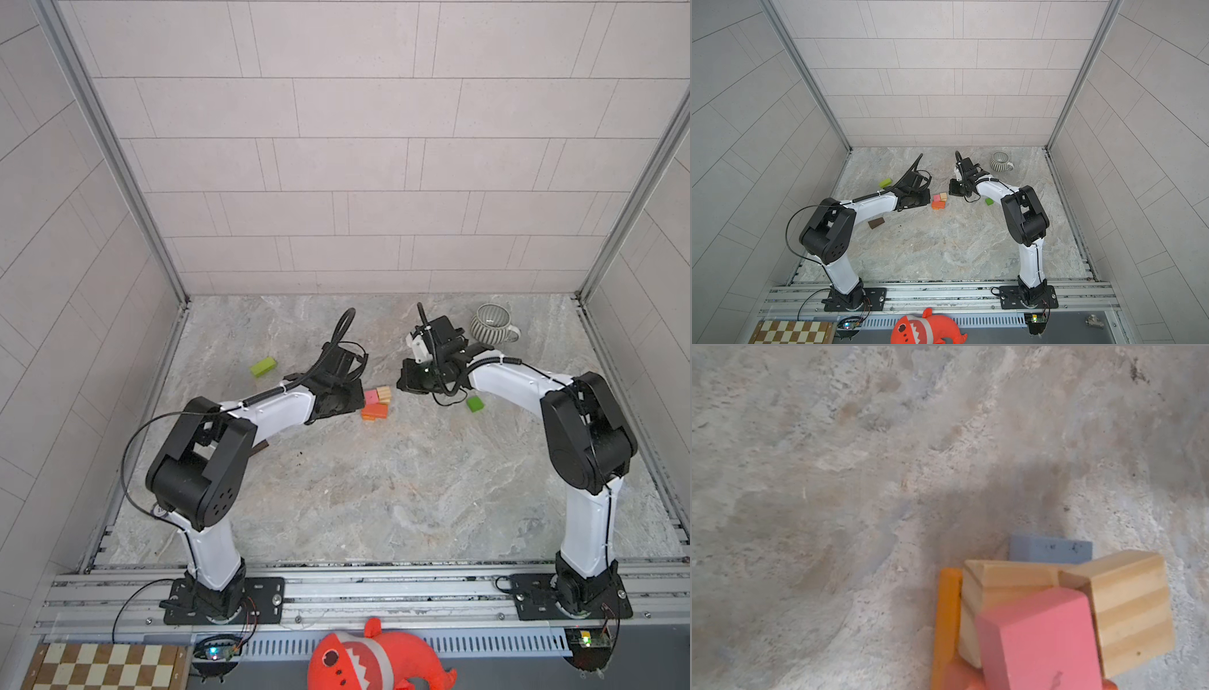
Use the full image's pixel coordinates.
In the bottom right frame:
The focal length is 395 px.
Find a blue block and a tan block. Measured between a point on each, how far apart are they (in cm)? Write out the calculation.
Blue block: pixel (1049, 548), depth ≈ 14.6 cm
Tan block: pixel (1131, 612), depth ≈ 12.1 cm
Offset across the image ≈ 2.3 cm
Depth offset = 14.6 - 12.1 = 2.5 cm
Total distance = √(offset across the image² + depth offset²) = √(2.3² + 2.5²) = 3.4 cm
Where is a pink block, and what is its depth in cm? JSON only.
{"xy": [1040, 661], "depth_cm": 10.9}
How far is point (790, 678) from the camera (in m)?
0.13
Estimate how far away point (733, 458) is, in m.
0.12
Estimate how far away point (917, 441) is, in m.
0.14
